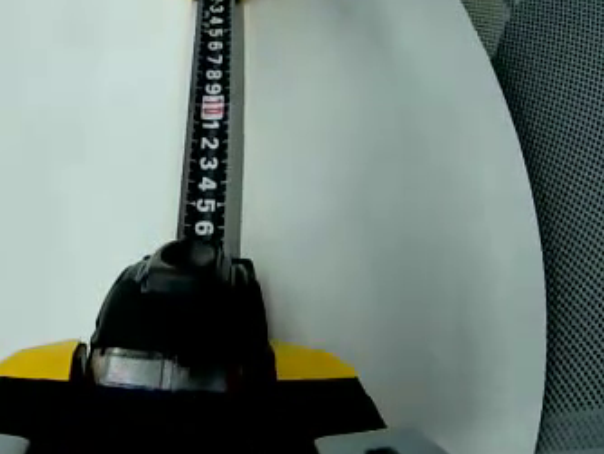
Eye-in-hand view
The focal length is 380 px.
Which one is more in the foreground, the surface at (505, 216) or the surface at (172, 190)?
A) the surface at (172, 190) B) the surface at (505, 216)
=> A
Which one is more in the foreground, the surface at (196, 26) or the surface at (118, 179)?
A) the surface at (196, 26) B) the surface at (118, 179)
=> B
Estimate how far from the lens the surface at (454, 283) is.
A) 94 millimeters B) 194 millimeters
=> B
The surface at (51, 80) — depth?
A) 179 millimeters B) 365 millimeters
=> A
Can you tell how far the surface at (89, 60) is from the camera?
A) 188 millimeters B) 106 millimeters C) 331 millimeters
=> A
